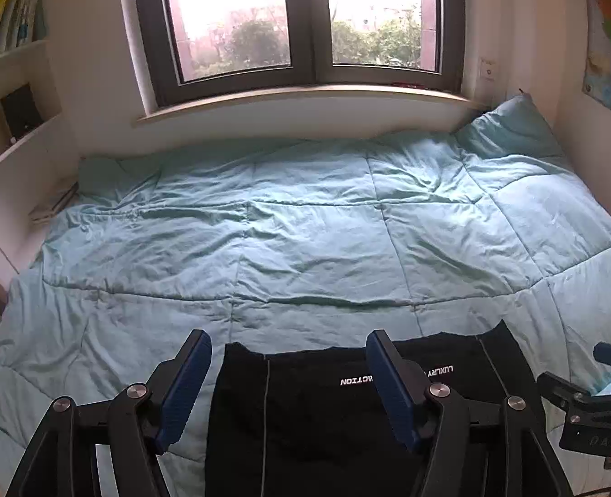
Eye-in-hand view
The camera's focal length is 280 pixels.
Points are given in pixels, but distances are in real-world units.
Prompt: Find the distance between the spot at pixel x=309, y=282 and the spot at pixel x=154, y=235.
Response: approx. 0.445m

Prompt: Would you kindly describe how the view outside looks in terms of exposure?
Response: Bright and somewhat washed out.

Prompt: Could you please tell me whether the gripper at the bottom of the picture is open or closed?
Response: The gripper is open, with its two fingers spread apart.

Prompt: Tell me how far into the scene the spot seen at x=511, y=131 sits, measured from the camera.
Response: approx. 0.704m

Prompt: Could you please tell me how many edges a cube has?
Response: A cube has twelve edges.

Prompt: Work out how far the spot at pixel x=122, y=310 is from the camera's viewpoint.
Response: approx. 0.529m

Prompt: Which is the far one, the spot at pixel x=308, y=44 or the spot at pixel x=154, y=235?
Response: the spot at pixel x=308, y=44

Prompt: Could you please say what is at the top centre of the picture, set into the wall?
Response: A dark-framed window.

